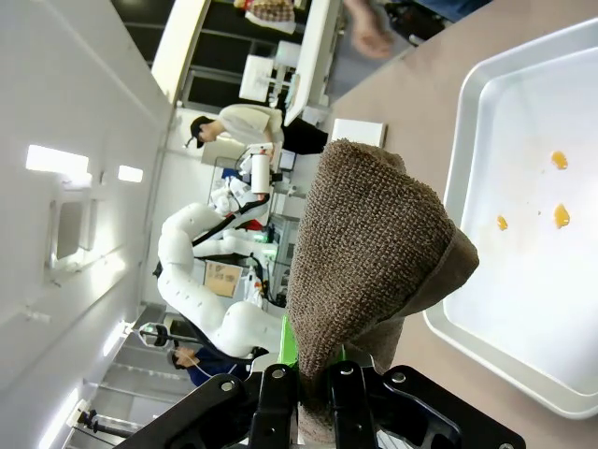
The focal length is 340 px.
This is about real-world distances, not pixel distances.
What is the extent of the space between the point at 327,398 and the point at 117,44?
361.6 centimetres

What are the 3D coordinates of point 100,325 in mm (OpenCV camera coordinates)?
(-2371, 1115, 3509)

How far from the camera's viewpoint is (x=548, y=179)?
0.282 meters

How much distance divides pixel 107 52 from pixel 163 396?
377.6 centimetres

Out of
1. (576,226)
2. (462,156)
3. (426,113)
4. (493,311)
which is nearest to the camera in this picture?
(576,226)

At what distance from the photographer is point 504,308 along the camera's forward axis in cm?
31.8

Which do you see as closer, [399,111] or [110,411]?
[399,111]

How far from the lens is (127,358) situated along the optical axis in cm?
400.9

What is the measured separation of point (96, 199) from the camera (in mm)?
3063

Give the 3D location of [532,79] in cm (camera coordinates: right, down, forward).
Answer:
(27.0, -17.5, 30.3)

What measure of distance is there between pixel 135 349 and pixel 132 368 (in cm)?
46.5

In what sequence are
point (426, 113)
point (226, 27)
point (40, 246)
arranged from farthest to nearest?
point (226, 27), point (40, 246), point (426, 113)

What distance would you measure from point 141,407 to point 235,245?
2435 millimetres

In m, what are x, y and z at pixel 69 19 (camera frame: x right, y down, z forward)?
(-1.651, -1.526, 1.706)

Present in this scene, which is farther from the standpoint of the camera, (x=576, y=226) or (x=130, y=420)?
(x=130, y=420)

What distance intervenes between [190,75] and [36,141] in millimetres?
4082

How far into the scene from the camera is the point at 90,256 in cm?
309.5

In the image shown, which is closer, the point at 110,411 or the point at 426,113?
the point at 426,113

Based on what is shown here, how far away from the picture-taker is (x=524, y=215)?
1.017 feet

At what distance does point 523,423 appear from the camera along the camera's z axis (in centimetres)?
24.6

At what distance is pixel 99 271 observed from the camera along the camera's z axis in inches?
133.50

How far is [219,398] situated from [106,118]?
3.602 metres

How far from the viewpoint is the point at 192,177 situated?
5.495 meters
